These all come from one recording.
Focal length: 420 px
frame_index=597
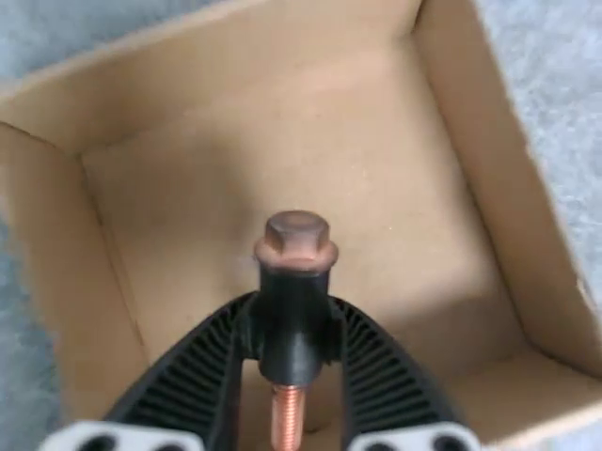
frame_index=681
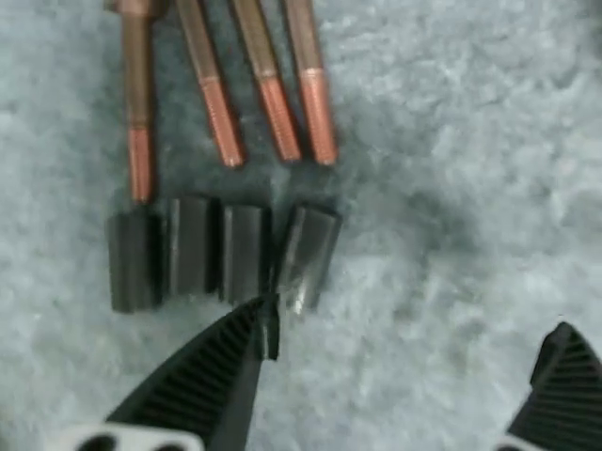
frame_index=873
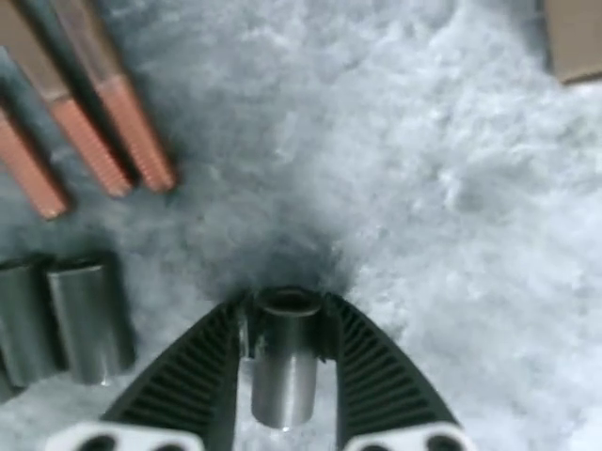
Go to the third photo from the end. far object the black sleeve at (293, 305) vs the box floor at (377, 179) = The box floor.
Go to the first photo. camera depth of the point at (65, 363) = 13 centimetres.
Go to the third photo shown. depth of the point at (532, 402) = 13 centimetres.
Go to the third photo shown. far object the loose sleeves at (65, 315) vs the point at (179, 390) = The loose sleeves at (65, 315).
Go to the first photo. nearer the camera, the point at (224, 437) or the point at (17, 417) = The point at (224, 437).
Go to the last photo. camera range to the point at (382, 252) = 12 centimetres.
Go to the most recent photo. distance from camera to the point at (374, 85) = 11 centimetres.
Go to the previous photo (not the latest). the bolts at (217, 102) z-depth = 15 centimetres.
